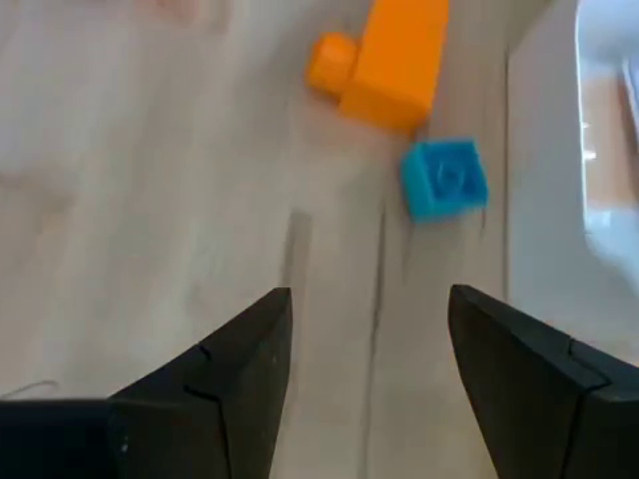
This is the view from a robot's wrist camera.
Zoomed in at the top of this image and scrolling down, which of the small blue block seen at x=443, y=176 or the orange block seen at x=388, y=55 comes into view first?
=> the orange block
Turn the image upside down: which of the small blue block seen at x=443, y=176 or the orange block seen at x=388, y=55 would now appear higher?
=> the small blue block
